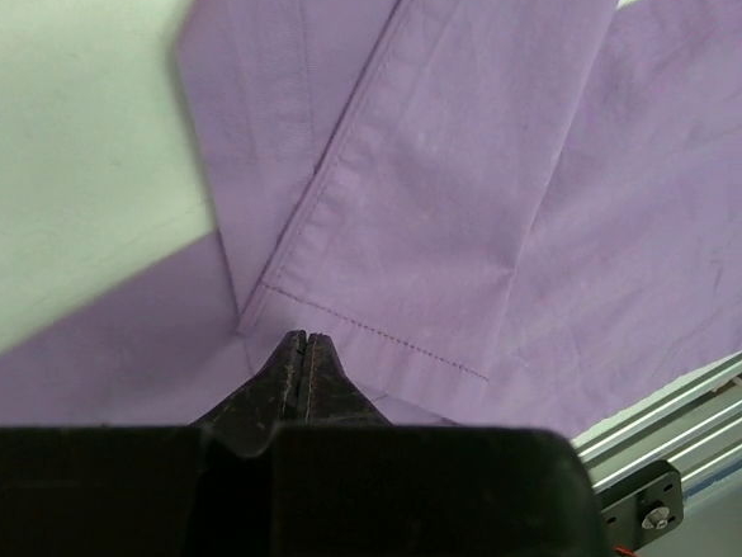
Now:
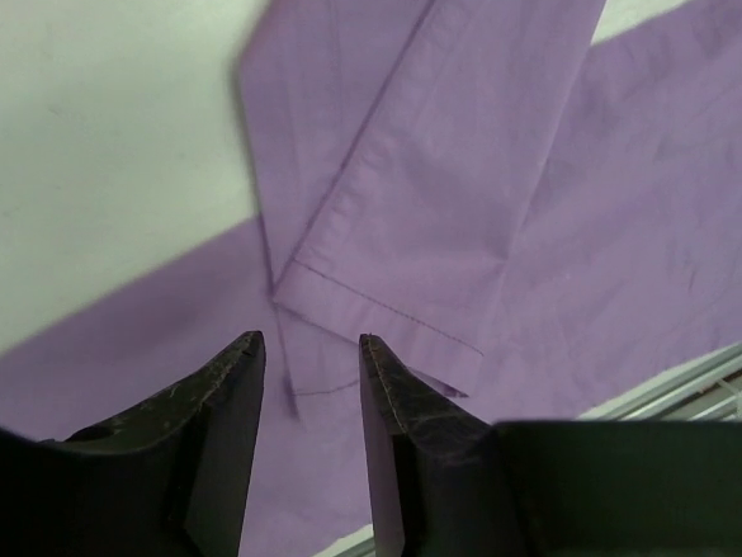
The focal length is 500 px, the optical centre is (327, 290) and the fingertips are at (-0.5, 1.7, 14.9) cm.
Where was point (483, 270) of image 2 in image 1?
[487, 283]
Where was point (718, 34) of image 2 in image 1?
out of view
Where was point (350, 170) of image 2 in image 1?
[326, 173]
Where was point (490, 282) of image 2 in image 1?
[494, 295]
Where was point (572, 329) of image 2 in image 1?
[585, 339]
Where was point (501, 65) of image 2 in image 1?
[509, 38]
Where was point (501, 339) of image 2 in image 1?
[506, 355]
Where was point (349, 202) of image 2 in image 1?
[326, 211]
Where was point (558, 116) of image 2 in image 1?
[576, 98]
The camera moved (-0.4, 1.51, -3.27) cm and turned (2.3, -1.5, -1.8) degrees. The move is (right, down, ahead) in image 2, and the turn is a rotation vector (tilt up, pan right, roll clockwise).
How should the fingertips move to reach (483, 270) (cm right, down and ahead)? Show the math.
In image 1: (487, 283)
Lens distortion: small
Without the rotation = (487, 283) rotated by (-2.3, 1.5, 1.8) degrees = (501, 308)
Parallax in y = 308 - 270 = 38 px
Pixels from centre = 308 - 290 = 18 px
Depth = (focal length · move down - pixels from centre · move ahead) / parallax = (500 · 1.51 - 18 · (-3.27)) / 38 = (755 - (-58.86)) / 38 = 813.86 / 38 = 21.4 cm
Right of the camera = (x - centre x) · depth / focal length = (483 - 327) · 21.4 / 500 = 6.7 cm
Down from the camera = (y - centre y) · depth / focal length = (270 - 290) · 21.4 / 500 = -0.9 cm
From the fingertips = (right, down, depth) - fingertips = (6.7, -0.9, 21.4) - (-0.5, 1.7, 14.9) = (7.2, -2.6, 6.5) cm
Would the fingertips close on that exact spot? no
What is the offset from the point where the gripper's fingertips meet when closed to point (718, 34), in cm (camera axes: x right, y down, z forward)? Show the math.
In image 1: out of view, so can't triangulate
Estimated depth ≈ 19.2 cm
Right of the camera ≈ 15.2 cm
Down from the camera ≈ -9.9 cm
From the fingertips = (right, down, depth) - fingertips = (15.2, -9.9, 19.2) - (-0.5, 1.7, 14.9) = (15.7, -11.6, 4.3) cm
Would the fingertips close on that exact spot? no
